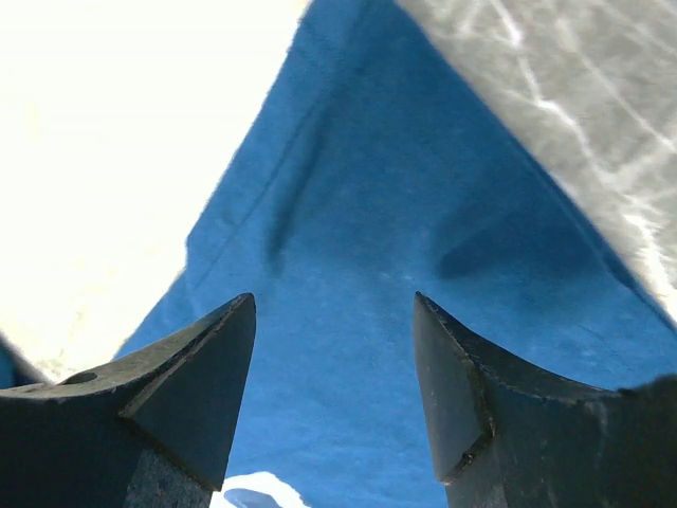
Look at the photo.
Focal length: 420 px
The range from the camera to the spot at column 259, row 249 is 16.5 cm.
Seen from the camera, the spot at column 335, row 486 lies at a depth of 27.6 cm.
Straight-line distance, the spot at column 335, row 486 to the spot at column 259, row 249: 19.5 cm.
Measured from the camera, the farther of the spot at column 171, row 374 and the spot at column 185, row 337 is the spot at column 185, row 337.
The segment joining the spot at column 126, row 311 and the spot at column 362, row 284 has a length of 15.5 cm.
